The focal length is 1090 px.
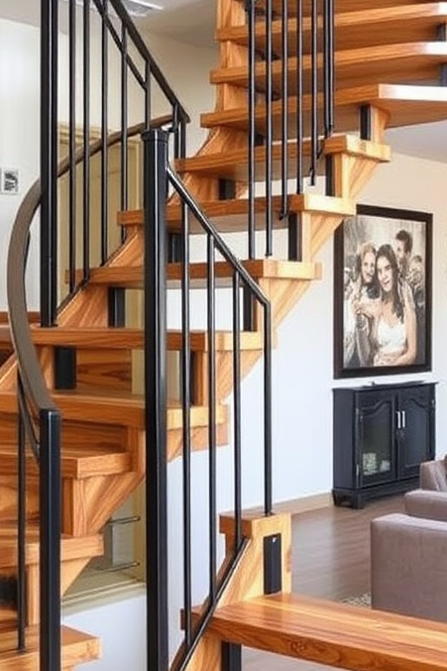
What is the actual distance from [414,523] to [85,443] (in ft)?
5.44

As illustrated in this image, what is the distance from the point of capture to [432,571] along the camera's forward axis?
4.22m

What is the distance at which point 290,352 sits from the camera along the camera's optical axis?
23.6 ft

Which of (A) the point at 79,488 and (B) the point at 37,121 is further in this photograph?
(B) the point at 37,121

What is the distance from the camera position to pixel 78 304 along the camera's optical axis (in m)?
3.78

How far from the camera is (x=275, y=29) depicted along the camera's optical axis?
459 centimetres

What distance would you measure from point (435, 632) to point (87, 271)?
1744mm

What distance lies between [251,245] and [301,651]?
133 centimetres

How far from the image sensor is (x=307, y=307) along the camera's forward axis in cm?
737

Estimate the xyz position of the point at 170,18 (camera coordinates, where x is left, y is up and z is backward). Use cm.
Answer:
(26, 158, -535)

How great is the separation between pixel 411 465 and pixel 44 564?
19.8 ft

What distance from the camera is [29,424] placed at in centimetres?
284

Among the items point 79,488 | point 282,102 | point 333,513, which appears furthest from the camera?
point 333,513

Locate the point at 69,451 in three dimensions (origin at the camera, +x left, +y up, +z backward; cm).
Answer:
(42, -32, -306)

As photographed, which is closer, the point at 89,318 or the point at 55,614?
the point at 55,614

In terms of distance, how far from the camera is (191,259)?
505 cm

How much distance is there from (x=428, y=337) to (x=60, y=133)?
395cm

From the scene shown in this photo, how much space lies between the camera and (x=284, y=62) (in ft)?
11.6

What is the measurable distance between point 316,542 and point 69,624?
2930 millimetres

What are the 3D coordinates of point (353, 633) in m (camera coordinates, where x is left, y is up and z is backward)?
(-0.31, -0.70, -2.59)

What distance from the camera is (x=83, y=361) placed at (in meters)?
3.86

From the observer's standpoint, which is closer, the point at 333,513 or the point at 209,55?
the point at 209,55

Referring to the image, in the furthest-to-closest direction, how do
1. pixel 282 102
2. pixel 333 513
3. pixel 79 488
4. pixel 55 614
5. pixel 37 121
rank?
1. pixel 333 513
2. pixel 37 121
3. pixel 282 102
4. pixel 79 488
5. pixel 55 614
